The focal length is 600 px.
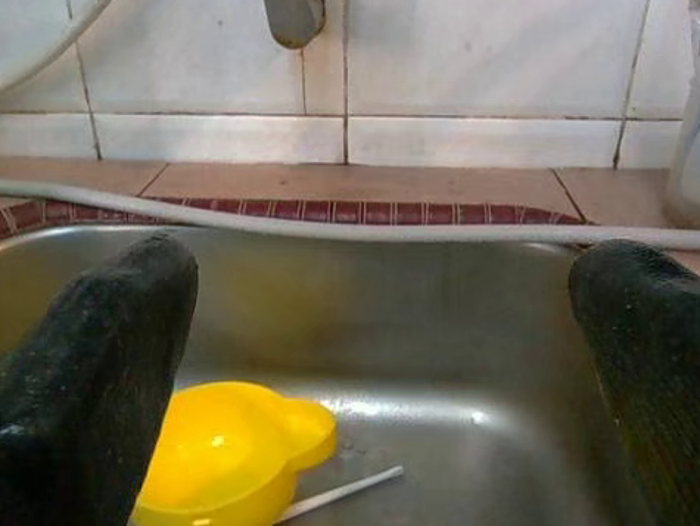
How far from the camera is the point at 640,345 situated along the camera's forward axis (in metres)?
0.082

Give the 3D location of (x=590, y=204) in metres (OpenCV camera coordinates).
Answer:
(0.152, -0.038, 0.380)

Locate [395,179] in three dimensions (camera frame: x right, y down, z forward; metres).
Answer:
(0.032, -0.059, 0.415)

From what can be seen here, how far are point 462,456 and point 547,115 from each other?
0.239 metres

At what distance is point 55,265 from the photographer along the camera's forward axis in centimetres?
37.2

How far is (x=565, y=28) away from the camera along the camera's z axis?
15.14 inches

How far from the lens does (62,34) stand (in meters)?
0.379

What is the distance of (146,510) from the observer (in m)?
0.304

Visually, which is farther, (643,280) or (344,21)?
(344,21)

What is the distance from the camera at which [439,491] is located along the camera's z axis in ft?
1.244

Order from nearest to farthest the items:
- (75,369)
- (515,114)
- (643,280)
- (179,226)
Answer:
(75,369)
(643,280)
(179,226)
(515,114)

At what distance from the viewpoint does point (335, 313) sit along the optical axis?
392 millimetres

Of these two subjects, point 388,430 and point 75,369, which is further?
point 388,430

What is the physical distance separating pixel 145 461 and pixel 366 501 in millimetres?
317

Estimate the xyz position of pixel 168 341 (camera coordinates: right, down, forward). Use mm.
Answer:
(-26, 11, 86)

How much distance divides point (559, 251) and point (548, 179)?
87 millimetres

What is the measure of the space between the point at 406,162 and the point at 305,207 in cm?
9.5

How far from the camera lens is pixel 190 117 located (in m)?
0.424

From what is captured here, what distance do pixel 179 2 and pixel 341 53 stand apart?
0.376ft

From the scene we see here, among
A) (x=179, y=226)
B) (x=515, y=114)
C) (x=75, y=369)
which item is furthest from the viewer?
(x=515, y=114)

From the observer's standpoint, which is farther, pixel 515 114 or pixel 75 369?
pixel 515 114

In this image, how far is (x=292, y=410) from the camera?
367 millimetres

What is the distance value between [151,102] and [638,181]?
0.347 meters
